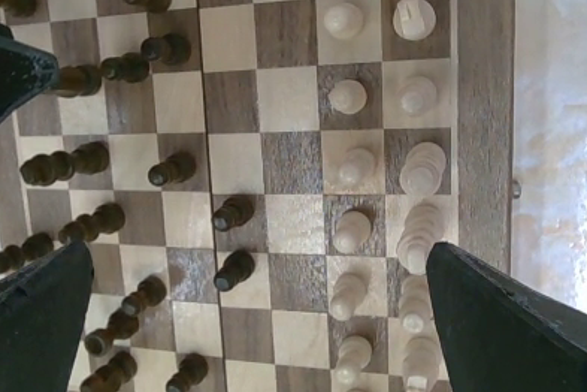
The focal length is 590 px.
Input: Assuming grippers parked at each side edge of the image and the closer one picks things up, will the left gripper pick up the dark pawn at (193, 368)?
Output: Yes.
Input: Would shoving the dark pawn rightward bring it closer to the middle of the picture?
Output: Yes.
